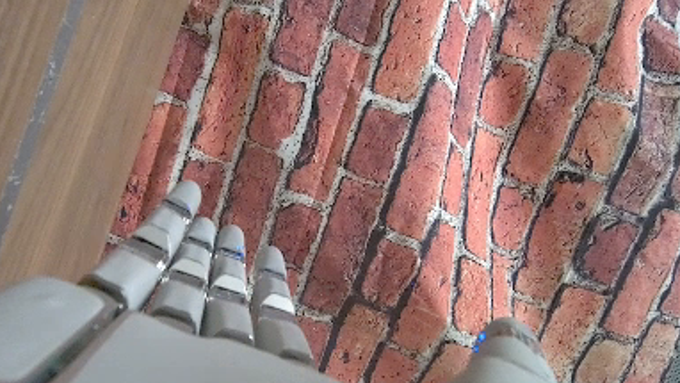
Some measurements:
Would the surface at (616,298) be farther from the viewpoint than the surface at (127,95)? True or false? true
The surface at (82,255) is how far from the camera? Tell me briefly. Roughly 37.0cm.
How far from the camera would you say the surface at (632,364) is? Tell me briefly. 67.0cm, roughly.
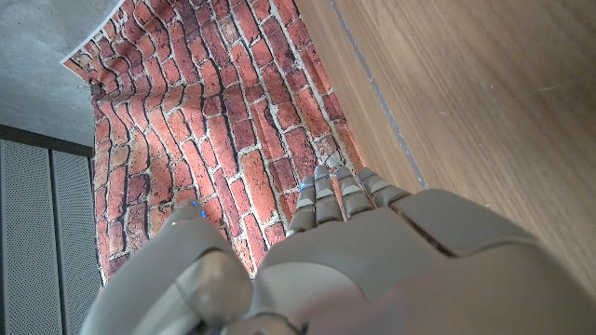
Would the surface at (283,104) be farther from the viewpoint than the surface at (336,77)? True or false? true
The surface at (52,304) is how far from the camera? Tell me briefly. Roughly 95.9cm.
How far from the camera would you say the surface at (60,131) is? Tell me briefly. 115.7cm, roughly.
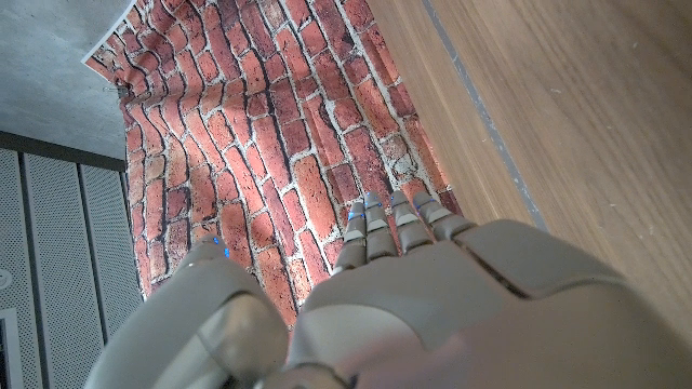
Would the surface at (333,84) be farther from the viewpoint than the surface at (110,211)? True or false? false
The surface at (62,173) is how far from the camera? Tell me briefly. Roughly 112.2cm.
How far from the camera would you say the surface at (223,153) is? Tell me briefly. 67.0cm, roughly.
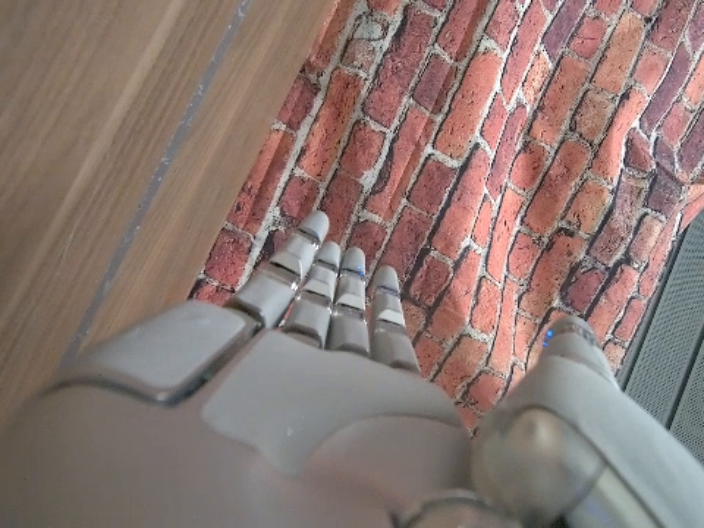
Would the surface at (216,295) be farther from the viewpoint than the surface at (53,69)? True or false? true
The surface at (253,22) is how far from the camera? Tell me briefly. Roughly 34.3cm.
How far from the camera would you say the surface at (81,49) is? Tell me briefly. 18.2cm, roughly.
